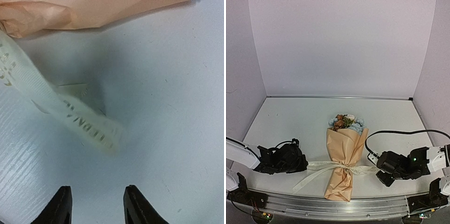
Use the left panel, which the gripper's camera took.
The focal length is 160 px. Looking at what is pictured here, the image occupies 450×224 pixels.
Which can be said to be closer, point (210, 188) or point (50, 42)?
point (50, 42)

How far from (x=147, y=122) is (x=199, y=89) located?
0.290 ft

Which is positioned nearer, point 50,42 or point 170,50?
point 50,42

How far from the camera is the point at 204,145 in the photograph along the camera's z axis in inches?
7.12

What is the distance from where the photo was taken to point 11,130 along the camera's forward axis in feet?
0.374

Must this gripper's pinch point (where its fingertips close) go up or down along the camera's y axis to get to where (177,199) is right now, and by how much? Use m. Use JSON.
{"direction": "down", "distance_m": 0.055}

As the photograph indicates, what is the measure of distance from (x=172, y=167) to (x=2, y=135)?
0.561ft

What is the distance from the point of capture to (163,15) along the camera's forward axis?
0.554 feet

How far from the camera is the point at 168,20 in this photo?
17.1cm

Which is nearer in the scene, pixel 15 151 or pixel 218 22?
pixel 15 151

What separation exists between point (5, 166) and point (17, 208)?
1.68 inches

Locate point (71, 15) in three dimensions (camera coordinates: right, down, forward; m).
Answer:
(-0.029, -0.074, 0.104)

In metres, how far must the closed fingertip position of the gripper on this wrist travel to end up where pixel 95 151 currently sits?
0.047

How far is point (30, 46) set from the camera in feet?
0.396

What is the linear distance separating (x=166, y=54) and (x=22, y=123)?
16.1 centimetres

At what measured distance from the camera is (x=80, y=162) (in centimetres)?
13.2

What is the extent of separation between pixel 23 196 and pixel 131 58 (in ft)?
0.540

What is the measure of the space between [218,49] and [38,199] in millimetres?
302

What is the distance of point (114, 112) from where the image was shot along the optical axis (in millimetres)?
143

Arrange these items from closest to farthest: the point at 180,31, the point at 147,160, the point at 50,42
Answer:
the point at 50,42 → the point at 147,160 → the point at 180,31

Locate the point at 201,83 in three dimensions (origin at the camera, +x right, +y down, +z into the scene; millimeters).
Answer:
(115, -36, 182)

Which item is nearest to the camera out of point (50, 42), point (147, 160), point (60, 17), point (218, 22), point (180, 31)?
point (60, 17)

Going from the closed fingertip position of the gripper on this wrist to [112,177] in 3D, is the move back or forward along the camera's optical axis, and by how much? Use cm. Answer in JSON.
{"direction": "forward", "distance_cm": 4.7}

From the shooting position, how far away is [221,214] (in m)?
0.202

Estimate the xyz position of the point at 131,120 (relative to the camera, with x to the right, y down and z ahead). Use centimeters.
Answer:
(1.8, 0.8, 14.8)

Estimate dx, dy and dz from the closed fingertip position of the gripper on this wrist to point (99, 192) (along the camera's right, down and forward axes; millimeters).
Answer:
(-5, 23, 43)

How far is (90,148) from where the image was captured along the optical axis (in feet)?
0.444
